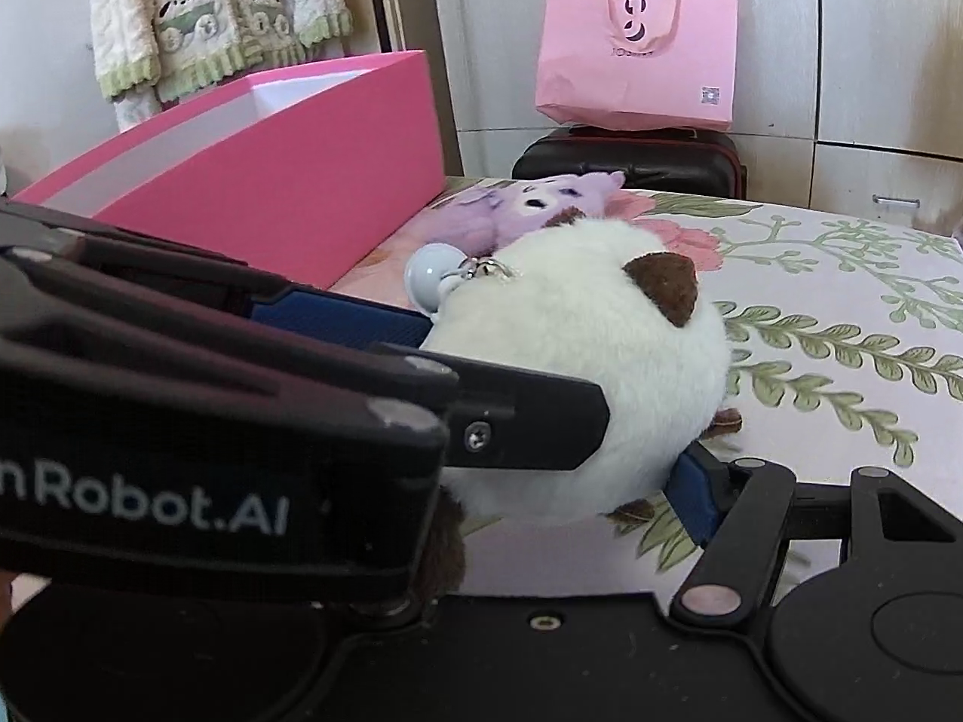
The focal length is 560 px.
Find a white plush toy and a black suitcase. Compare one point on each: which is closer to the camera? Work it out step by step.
White plush toy: at (595, 303), depth: about 11.0 cm
Black suitcase: at (675, 160), depth: about 80.0 cm
Compare the depths: 11.0 < 80.0
Closer: white plush toy
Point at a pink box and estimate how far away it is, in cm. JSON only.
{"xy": [289, 170], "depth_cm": 26.7}
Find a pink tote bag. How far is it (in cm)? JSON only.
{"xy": [637, 51], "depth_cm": 79.0}
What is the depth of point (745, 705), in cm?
4.0
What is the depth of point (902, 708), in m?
0.033
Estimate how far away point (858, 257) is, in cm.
29.3
